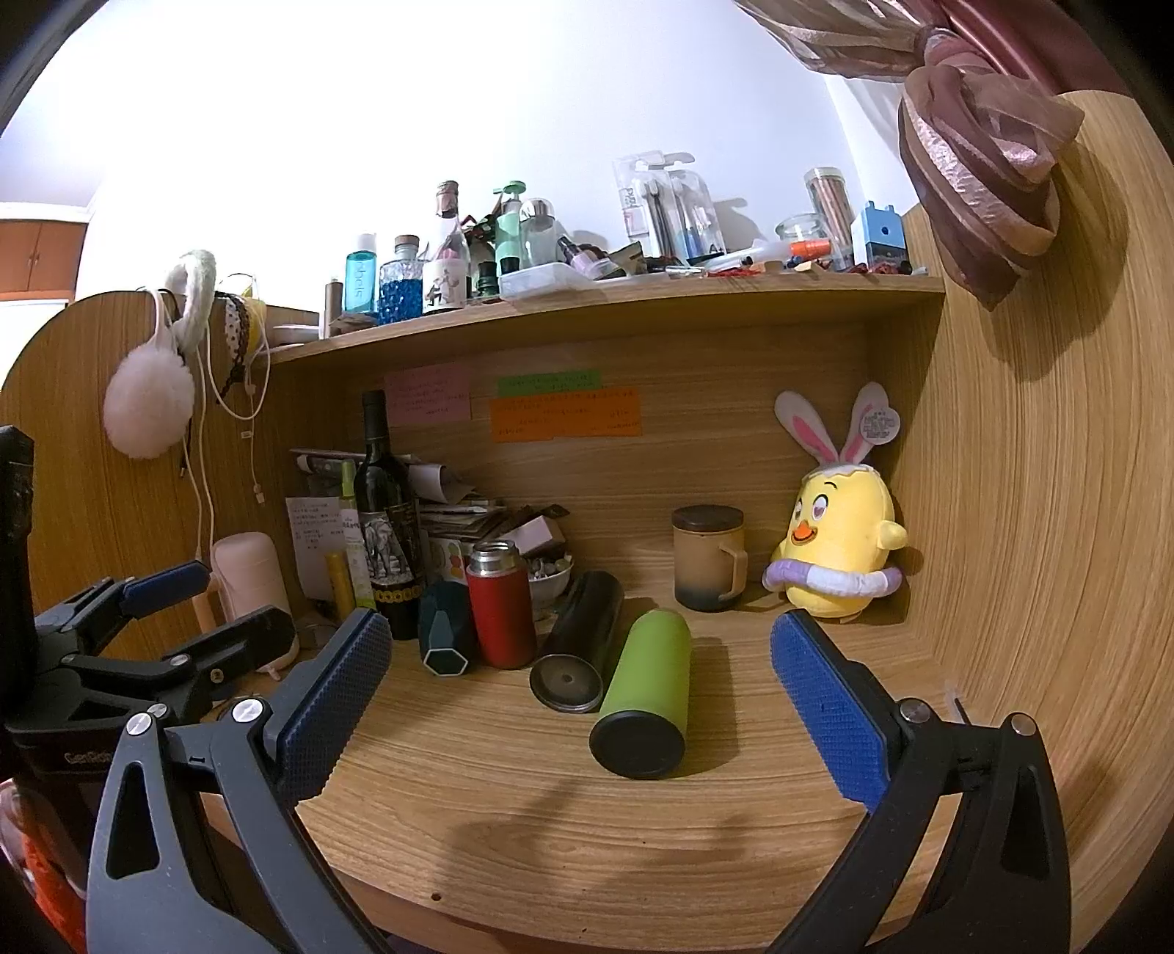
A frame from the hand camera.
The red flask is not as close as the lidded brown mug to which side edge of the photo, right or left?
right
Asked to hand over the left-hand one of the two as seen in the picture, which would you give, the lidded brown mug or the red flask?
the red flask
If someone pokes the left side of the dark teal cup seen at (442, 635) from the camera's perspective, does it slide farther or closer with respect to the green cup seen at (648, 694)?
closer
